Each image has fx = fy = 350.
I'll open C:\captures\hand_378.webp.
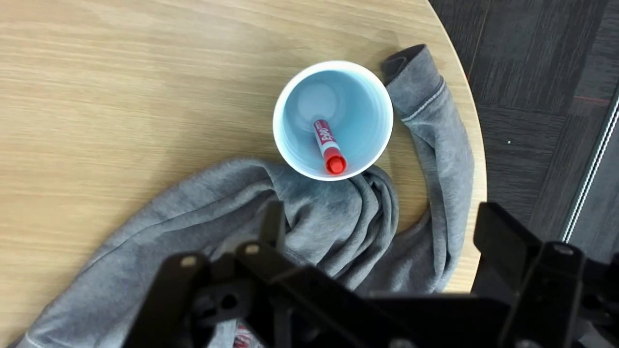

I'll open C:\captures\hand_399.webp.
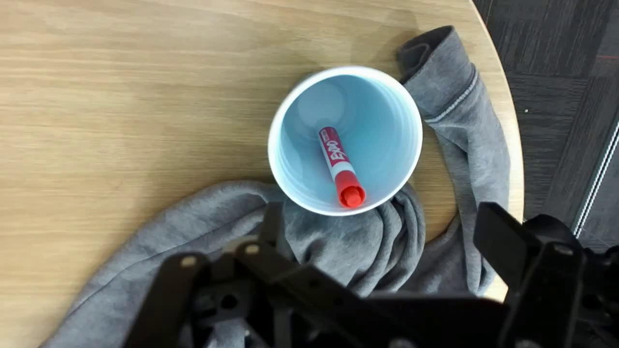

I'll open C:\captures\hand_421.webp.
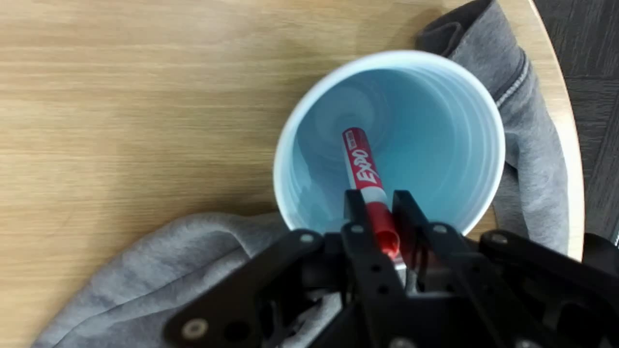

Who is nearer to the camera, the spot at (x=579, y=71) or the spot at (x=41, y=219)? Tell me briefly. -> the spot at (x=41, y=219)
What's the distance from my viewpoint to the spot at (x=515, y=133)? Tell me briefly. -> About 21.7 centimeters.
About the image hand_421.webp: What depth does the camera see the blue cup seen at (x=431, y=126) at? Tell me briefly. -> About 20.1 centimeters from the camera.
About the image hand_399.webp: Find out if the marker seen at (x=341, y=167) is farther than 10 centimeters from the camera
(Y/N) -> Y
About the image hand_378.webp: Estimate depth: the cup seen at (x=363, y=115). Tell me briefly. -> Its depth is about 34.0 centimeters.
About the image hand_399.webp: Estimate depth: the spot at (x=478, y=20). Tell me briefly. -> 32.0 centimeters from the camera.
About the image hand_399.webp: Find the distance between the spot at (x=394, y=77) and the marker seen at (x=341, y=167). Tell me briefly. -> ~12.8 centimeters
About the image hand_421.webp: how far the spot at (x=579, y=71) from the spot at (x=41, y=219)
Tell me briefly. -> The distance is about 134.4 centimeters.
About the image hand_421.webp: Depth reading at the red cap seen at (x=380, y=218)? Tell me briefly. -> Roughly 15.6 centimeters from the viewpoint.
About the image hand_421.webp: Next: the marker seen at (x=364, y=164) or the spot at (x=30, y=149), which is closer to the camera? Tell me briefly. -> It's the marker seen at (x=364, y=164).
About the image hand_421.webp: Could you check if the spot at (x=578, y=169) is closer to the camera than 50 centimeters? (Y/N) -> Y
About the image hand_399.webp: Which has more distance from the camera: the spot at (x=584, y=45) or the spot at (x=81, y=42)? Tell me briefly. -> That's the spot at (x=584, y=45).
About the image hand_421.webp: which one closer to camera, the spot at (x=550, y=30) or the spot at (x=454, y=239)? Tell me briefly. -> The spot at (x=454, y=239) is in front.
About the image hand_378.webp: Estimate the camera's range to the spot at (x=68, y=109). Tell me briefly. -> Maybe 36.5 centimeters.
